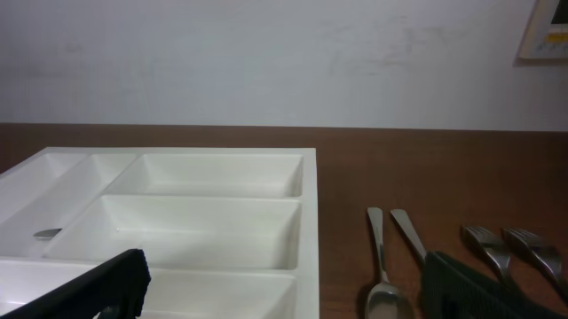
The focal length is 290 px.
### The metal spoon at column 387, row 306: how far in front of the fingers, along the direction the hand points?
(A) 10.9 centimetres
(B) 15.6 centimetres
A

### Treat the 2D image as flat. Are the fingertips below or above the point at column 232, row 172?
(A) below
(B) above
A

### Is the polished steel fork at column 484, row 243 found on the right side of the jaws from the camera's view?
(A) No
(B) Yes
B

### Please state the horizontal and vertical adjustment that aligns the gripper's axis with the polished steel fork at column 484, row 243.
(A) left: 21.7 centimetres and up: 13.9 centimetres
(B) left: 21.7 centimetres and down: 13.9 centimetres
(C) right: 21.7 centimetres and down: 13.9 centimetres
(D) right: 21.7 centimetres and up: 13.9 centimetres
C

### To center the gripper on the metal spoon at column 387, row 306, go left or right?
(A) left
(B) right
B

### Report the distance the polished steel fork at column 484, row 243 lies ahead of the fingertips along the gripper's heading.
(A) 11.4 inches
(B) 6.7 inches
B

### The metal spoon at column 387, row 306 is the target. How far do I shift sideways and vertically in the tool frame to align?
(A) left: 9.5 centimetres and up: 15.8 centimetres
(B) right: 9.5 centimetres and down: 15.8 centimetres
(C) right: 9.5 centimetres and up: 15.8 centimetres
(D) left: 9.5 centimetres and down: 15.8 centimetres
B

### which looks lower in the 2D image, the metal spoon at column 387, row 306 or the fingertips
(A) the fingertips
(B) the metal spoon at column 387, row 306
B

